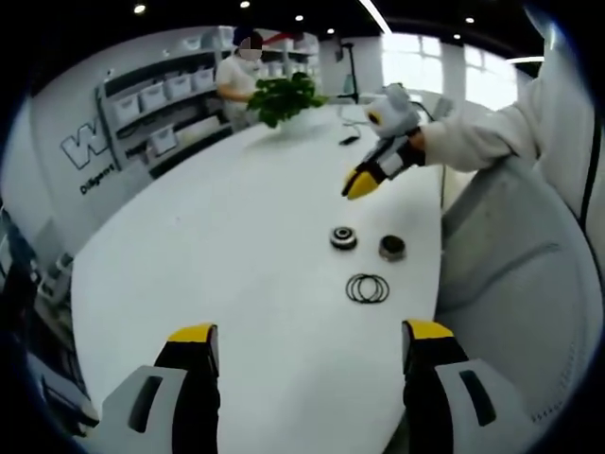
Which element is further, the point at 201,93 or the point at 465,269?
the point at 201,93

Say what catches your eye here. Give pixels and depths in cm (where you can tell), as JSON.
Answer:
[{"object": "rings", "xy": [368, 288]}, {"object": "potted plant", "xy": [288, 95], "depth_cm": 67.6}]

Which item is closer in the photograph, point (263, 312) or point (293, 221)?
point (263, 312)

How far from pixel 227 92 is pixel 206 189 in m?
1.179

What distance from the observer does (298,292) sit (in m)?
0.266

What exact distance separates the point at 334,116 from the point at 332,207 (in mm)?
1051

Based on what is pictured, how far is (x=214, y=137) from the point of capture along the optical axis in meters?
2.355

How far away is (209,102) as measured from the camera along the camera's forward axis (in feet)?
7.144

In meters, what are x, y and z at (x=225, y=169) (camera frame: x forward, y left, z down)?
(0.659, 0.294, -0.224)

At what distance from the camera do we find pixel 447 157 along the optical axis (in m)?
0.245

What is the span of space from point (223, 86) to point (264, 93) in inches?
33.24

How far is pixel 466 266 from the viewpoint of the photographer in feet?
0.785

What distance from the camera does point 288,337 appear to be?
0.219m

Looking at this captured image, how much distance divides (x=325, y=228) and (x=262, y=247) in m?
0.116

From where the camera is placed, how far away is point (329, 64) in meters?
3.561

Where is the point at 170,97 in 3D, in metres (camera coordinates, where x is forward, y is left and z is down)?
(1.381, 1.426, -1.400)

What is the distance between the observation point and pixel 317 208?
0.404 m

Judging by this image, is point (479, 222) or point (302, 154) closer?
point (479, 222)
